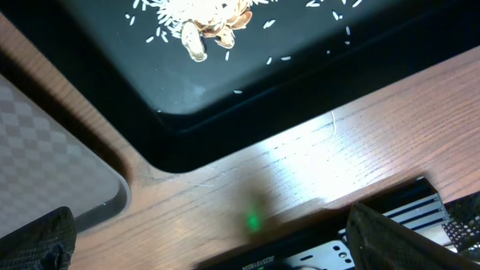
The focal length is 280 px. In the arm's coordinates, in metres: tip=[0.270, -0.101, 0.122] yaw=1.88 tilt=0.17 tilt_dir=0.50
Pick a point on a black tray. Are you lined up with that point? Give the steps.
Black tray: at (414, 24)
Going straight down, the gripper lands at: (200, 74)
Gap right in the picture ≈ 0.142 m
Gap up in the picture ≈ 0.038 m
Picture right, in the arm's axes = (cos(yaw), sin(yaw)) = (cos(1.88), sin(1.88)) = (-0.304, 0.953)
Picture up, in the arm's axes = (-sin(yaw), cos(yaw)) = (-0.953, -0.304)
Move = gap right × picture right + gap up × picture up = 0.142 × (-0.304, 0.953) + 0.038 × (-0.953, -0.304) = (-0.079, 0.124) m
Target = tip + move = (0.270, -0.101) + (-0.079, 0.124) = (0.191, 0.023) m
Length of the move = √((-0.079)² + 0.124²) = 0.147 m
Lined up (within 0.02 m)? 0.147 ≥ 0.02, so no
